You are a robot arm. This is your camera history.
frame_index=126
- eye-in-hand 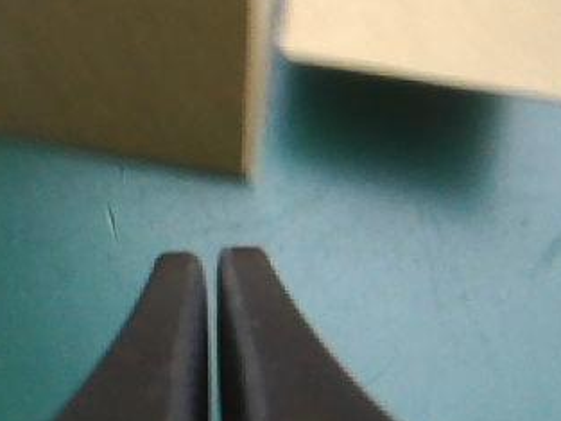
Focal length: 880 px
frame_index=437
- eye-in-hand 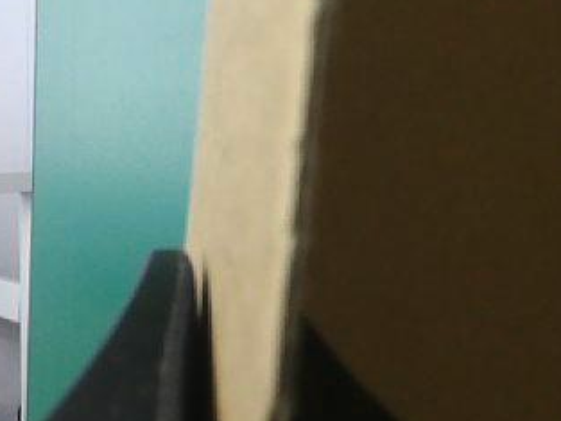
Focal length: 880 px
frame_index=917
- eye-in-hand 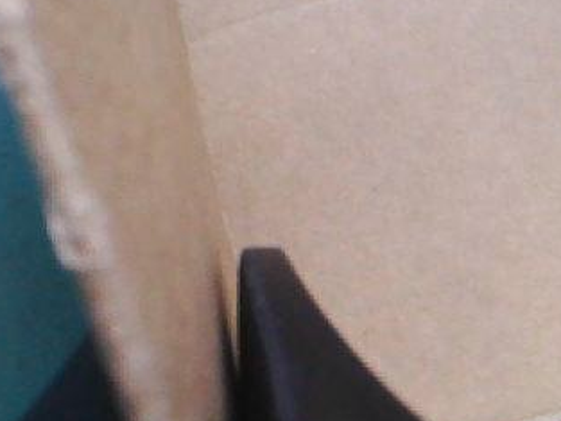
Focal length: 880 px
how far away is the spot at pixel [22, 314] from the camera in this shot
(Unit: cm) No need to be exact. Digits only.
22
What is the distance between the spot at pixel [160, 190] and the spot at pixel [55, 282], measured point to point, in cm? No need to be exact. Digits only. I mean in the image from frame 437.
14
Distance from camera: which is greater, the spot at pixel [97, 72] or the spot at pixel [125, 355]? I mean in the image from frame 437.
spot at pixel [97, 72]
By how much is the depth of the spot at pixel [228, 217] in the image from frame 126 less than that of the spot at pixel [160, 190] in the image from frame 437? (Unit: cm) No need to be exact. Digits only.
17
